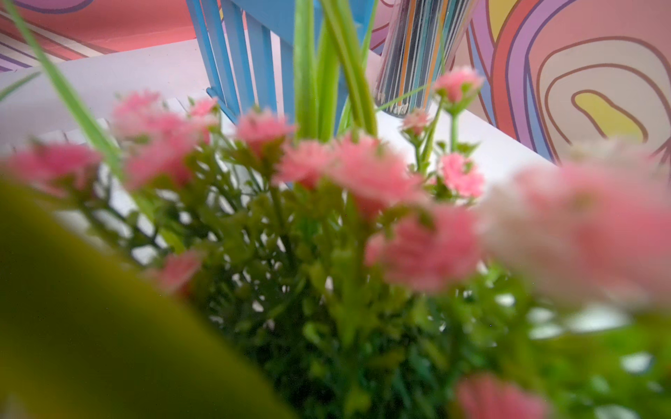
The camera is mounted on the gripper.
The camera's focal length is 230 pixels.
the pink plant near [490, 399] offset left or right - Right 31 millimetres
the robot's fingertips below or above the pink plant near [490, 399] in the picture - Above
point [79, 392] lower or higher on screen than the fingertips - Lower
